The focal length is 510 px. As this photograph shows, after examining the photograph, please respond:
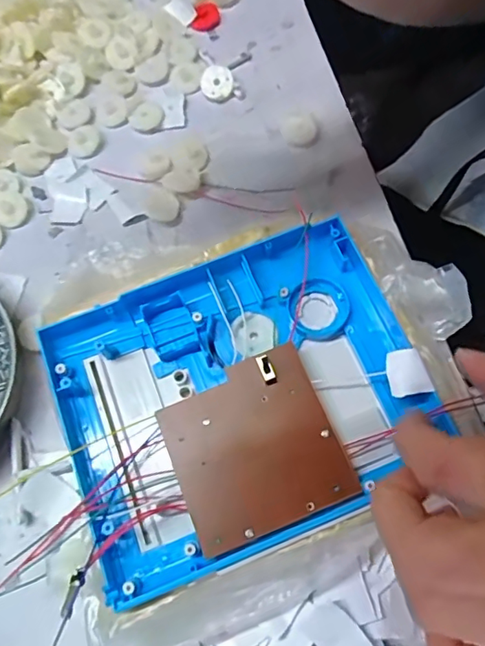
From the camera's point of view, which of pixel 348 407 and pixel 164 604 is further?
pixel 348 407

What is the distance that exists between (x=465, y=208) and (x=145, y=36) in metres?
0.264

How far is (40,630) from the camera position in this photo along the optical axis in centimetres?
24.2

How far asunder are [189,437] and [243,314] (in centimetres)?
6.7

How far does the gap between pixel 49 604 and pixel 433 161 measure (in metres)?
0.397

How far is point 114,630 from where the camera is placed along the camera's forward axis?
21.3 cm

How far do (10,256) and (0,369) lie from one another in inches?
2.98

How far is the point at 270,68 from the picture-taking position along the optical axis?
0.364 metres

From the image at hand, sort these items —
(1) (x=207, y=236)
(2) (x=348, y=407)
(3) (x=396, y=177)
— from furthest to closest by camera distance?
(3) (x=396, y=177)
(1) (x=207, y=236)
(2) (x=348, y=407)

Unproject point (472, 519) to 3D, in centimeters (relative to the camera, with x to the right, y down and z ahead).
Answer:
(7.4, 6.4, 16.6)

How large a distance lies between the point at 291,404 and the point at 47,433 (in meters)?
0.136

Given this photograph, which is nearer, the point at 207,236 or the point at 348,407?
the point at 348,407

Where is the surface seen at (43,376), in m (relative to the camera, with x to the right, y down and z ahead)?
(-0.111, 0.030, 0.286)

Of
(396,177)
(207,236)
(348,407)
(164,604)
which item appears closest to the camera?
(164,604)

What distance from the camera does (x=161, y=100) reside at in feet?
1.160

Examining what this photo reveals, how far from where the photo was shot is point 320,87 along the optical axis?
0.346 metres

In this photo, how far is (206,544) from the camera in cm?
21.9

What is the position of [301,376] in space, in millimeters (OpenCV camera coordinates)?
(27, 25, 240)

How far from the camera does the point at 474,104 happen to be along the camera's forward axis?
405 millimetres

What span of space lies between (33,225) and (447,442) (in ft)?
0.892

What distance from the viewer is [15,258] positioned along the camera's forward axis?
320 mm

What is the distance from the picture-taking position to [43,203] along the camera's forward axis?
0.330 metres

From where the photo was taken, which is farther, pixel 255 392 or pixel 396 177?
pixel 396 177
